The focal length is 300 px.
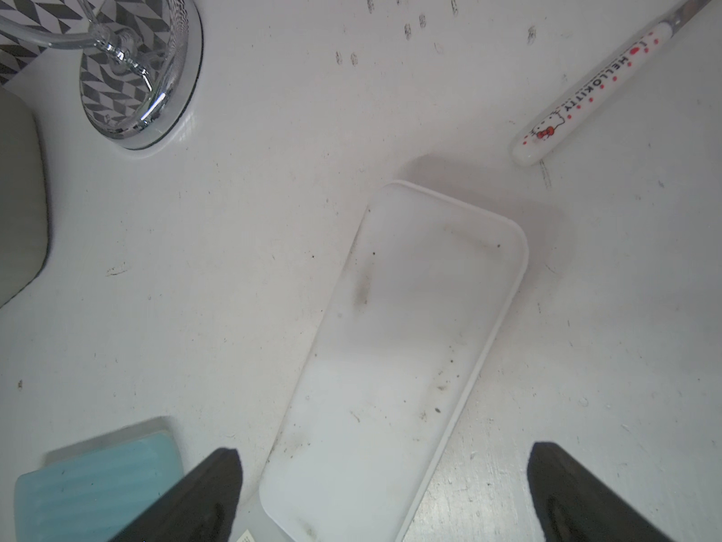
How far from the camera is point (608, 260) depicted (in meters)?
0.16

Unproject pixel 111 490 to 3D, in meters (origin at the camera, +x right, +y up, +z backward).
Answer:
(-0.213, -0.174, -0.248)

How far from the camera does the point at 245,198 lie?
245mm

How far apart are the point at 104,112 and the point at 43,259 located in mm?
173

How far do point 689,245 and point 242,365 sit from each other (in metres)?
0.28

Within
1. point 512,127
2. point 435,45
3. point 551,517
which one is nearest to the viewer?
point 551,517

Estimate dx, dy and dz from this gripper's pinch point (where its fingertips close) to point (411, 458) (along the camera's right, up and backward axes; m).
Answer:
(0.023, -0.037, -0.062)

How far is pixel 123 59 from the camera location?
10.66 inches

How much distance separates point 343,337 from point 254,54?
23.3cm

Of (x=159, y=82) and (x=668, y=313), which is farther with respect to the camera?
(x=159, y=82)

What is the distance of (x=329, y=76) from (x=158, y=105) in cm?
16.0

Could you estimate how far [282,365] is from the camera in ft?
0.72

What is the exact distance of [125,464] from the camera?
0.24 metres

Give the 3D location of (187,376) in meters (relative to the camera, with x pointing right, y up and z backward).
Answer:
(-0.146, -0.083, -0.250)

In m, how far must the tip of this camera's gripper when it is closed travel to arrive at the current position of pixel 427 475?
0.08

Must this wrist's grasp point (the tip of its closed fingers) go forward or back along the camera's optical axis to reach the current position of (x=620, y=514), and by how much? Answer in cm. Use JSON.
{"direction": "back", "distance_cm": 3.3}

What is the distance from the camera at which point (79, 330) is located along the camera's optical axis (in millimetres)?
306

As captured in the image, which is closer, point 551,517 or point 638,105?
point 551,517

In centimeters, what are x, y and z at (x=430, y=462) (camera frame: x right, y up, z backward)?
(3.5, -9.2, -15.4)

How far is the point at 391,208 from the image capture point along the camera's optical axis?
16.9 cm

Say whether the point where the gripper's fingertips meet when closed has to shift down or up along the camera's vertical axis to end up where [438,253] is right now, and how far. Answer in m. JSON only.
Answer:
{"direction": "up", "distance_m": 0.062}

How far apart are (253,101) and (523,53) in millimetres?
196

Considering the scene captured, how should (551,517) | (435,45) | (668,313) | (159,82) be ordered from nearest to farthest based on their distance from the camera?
(551,517)
(668,313)
(435,45)
(159,82)

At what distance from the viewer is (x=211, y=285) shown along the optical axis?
249mm

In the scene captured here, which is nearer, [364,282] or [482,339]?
[482,339]

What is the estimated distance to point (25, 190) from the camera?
31.7 cm
